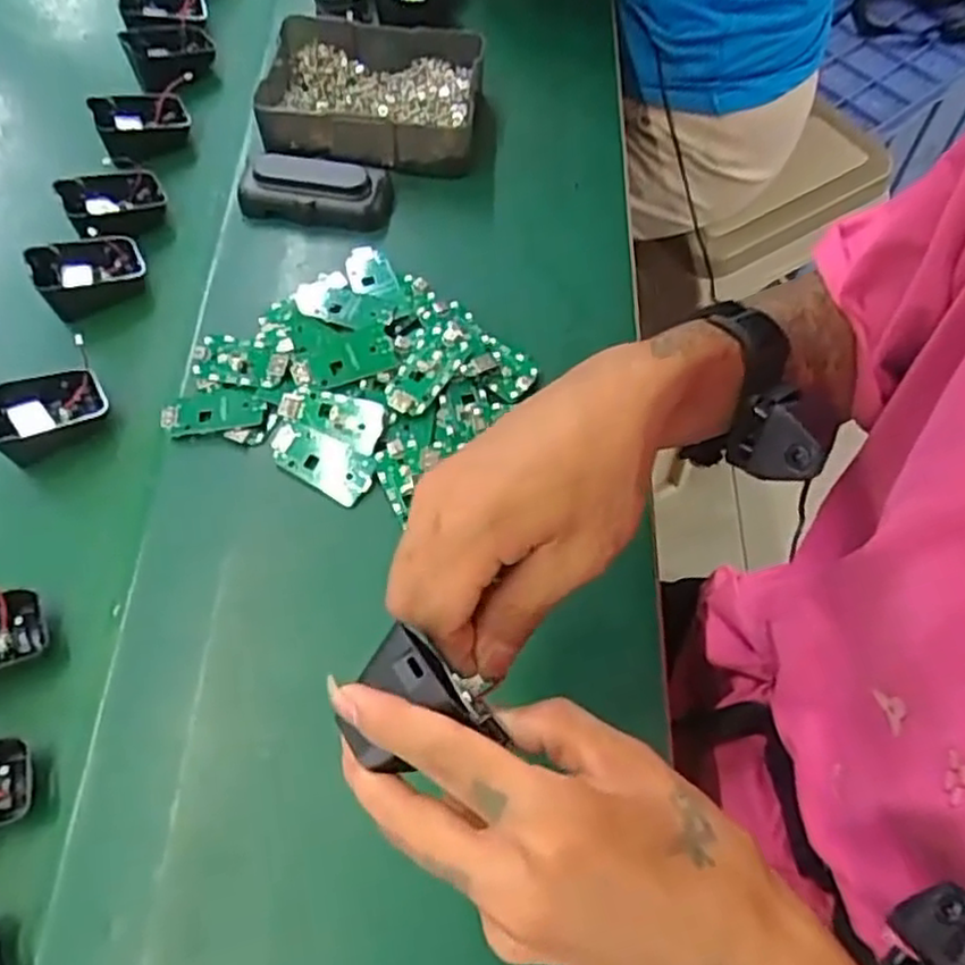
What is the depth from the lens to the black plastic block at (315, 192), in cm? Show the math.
Opposite edges: (239, 182), (393, 203)
Real size parallel to the image plane ~ 11.1 cm
Size in the image = sqrt((393 - 239)**2 + (203 - 182)**2) = 155 px
Focal length ~ 790 px
Depth = focal length * real size / size in the image = 790 * 11.1 / 155 = 56.6 cm
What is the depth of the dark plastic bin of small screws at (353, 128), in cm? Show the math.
Opposite edges: (258, 85), (476, 112)
Real size parallel to the image plane ~ 17.0 cm
Size in the image = sqrt((476 - 258)**2 + (112 - 85)**2) = 220 px
Depth = focal length * real size / size in the image = 790 * 17.0 / 220 = 61.0 cm
